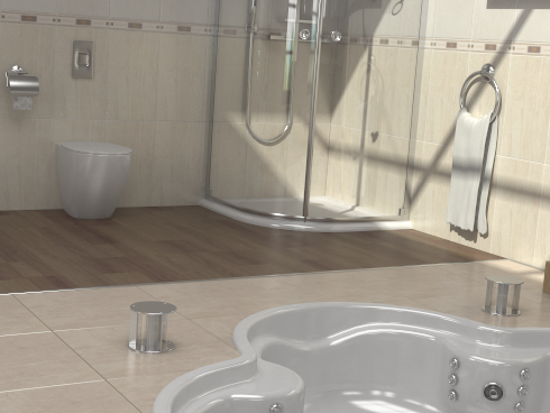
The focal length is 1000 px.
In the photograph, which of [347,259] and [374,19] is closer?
[347,259]

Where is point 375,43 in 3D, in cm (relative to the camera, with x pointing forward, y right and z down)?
(535, 54, -88)

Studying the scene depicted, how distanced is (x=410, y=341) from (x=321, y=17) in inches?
82.6

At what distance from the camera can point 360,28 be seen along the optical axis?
5.29 m

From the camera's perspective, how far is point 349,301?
396cm

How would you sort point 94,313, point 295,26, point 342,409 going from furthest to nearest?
point 295,26
point 342,409
point 94,313

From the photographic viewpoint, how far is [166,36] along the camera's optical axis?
224 inches

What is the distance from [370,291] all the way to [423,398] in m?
0.55

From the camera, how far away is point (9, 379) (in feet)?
9.23

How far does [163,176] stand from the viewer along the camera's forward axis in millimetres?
5820

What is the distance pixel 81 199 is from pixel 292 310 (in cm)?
188

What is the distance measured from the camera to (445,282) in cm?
440

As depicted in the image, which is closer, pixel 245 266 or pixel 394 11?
pixel 245 266

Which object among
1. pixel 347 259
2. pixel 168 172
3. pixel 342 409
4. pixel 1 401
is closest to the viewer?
pixel 1 401

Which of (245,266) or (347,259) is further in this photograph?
(347,259)

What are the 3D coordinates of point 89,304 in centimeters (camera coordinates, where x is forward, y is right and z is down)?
(365, -68, 36)

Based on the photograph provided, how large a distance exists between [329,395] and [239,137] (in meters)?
2.14

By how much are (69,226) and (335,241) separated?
1368 millimetres

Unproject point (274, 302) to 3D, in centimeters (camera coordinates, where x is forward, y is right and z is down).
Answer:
(386, 0, 37)

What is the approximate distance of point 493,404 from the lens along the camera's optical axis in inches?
138

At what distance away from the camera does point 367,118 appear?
5413 millimetres

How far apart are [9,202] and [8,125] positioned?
0.42 meters

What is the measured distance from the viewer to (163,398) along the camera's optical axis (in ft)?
8.85
